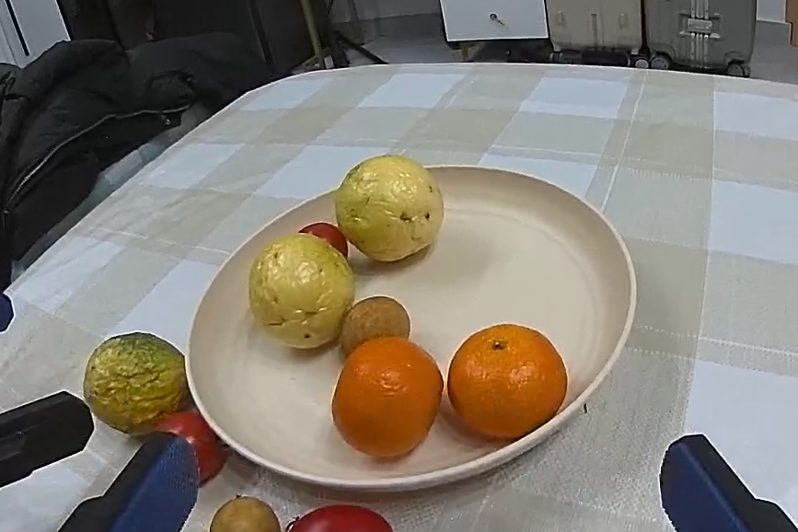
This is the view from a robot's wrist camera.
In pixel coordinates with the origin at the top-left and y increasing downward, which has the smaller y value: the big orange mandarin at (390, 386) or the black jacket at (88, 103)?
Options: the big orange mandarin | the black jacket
the black jacket

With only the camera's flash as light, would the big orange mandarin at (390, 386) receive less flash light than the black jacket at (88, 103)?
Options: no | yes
no

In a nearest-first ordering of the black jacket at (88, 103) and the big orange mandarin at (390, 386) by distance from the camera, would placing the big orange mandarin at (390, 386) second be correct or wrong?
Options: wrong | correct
wrong

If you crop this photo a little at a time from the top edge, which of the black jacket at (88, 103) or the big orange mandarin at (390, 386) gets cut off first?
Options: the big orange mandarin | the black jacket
the black jacket

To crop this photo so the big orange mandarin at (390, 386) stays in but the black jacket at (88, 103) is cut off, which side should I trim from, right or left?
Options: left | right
left

